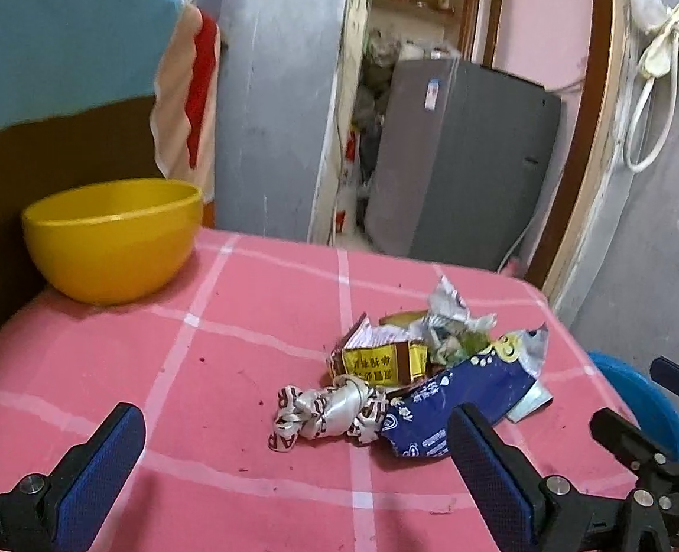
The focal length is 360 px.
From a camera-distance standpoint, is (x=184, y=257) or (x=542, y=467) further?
(x=184, y=257)

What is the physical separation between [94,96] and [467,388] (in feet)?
1.08

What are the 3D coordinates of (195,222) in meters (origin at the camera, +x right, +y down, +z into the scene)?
(-0.097, -0.038, 0.233)

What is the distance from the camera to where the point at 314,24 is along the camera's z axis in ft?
1.81

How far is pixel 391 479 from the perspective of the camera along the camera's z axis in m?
0.15

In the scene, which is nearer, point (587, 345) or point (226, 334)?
point (226, 334)

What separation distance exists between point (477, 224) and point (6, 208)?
4.217 ft

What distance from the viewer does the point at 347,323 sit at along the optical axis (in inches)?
10.54

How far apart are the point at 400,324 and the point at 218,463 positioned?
0.502ft

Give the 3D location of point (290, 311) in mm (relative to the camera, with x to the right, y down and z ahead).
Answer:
(-35, 25, 261)

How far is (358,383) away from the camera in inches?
6.88

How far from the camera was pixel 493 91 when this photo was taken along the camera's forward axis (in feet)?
3.24

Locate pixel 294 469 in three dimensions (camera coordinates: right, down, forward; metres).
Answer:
(-0.019, 0.088, 0.148)

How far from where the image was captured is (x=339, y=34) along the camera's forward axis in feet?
1.87

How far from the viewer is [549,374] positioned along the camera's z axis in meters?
0.25

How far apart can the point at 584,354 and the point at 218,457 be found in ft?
1.01

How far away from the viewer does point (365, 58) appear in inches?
60.77

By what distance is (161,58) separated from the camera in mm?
284

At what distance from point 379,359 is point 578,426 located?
0.17 meters

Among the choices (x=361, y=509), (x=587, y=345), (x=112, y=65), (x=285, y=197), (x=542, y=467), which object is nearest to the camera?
(x=361, y=509)

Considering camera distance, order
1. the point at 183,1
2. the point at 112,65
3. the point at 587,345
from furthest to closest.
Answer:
the point at 587,345, the point at 183,1, the point at 112,65

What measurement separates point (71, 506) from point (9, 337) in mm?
175
